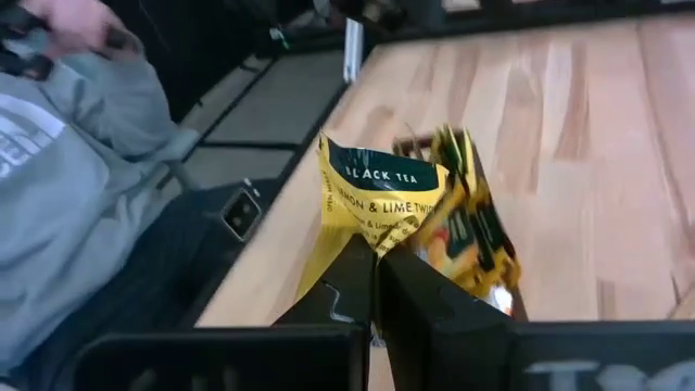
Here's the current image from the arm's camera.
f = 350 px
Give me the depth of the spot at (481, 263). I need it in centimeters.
around 21.6 centimetres
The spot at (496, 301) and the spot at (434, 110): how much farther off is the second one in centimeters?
around 26.1 centimetres
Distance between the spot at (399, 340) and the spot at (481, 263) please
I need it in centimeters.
around 15.4 centimetres
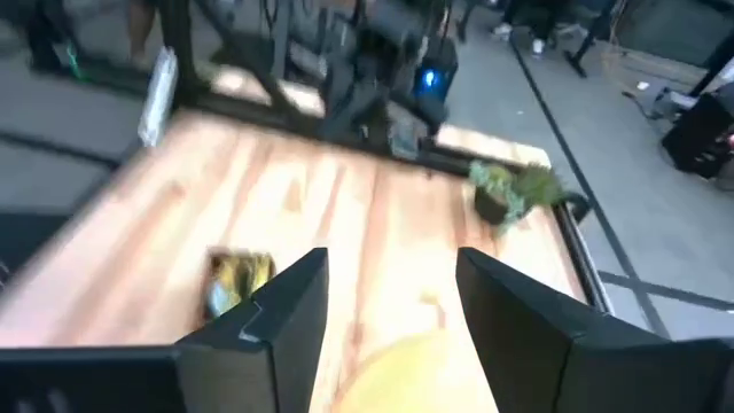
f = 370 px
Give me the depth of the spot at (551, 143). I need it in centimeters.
around 263.6 centimetres
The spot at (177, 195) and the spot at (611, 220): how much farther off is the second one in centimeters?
around 159.7 centimetres
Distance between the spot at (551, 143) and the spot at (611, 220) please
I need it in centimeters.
around 72.8 centimetres
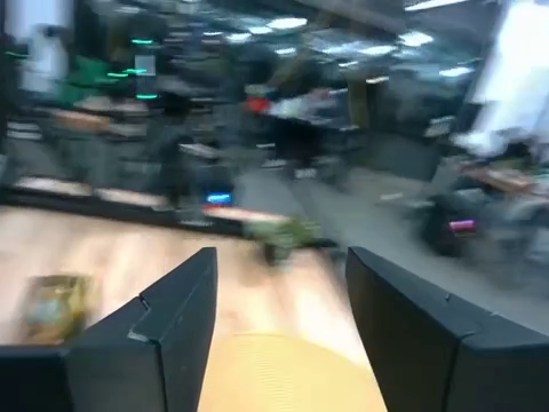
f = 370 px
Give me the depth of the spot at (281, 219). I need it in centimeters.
around 105.7 centimetres
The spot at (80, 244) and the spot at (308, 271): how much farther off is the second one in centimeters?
around 13.4 centimetres
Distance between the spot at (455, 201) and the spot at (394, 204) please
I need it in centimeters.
around 135.0 centimetres
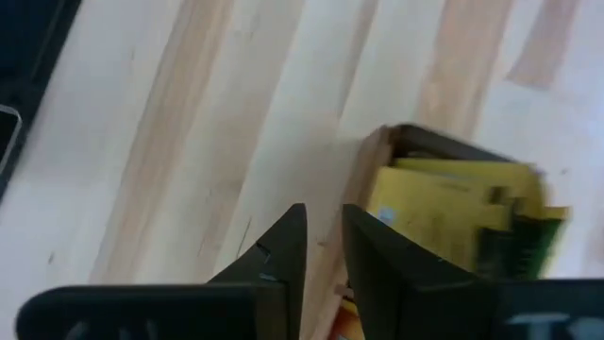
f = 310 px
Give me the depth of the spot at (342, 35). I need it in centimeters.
around 20.4 centimetres
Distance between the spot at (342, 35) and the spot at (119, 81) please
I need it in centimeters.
around 14.9 centimetres
